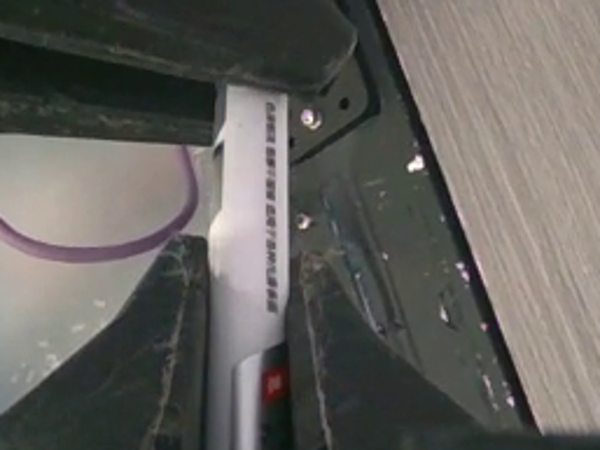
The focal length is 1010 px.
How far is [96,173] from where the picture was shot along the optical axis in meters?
0.650

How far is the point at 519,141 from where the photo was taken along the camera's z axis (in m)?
0.436

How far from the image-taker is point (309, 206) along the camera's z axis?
51.4 cm

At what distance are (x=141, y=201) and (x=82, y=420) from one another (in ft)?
1.772

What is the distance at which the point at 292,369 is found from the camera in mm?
110

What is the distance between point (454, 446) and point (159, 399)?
0.054m

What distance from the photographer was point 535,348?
429 millimetres

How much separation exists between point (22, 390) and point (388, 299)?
32.6 cm

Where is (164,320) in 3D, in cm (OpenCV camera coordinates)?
(-1.5, 1.0, 10.9)

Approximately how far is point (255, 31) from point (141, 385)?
2.01 inches

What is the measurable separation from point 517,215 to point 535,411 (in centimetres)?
8.2

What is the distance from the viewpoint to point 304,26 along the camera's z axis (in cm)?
12.9

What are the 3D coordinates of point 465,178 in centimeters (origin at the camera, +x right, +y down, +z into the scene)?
(7.4, -2.1, 45.5)

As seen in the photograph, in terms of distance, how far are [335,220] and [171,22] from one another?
1.278 ft

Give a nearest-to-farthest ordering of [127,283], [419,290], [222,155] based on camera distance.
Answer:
[222,155], [419,290], [127,283]

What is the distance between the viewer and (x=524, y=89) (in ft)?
1.427

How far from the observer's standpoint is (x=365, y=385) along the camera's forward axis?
9.2 cm

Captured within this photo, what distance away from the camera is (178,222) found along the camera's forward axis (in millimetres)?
587

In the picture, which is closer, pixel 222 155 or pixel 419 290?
pixel 222 155

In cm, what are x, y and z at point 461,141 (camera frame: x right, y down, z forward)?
(7.2, -3.8, 45.7)

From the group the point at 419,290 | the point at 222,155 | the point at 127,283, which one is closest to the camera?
the point at 222,155

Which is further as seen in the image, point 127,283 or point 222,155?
point 127,283
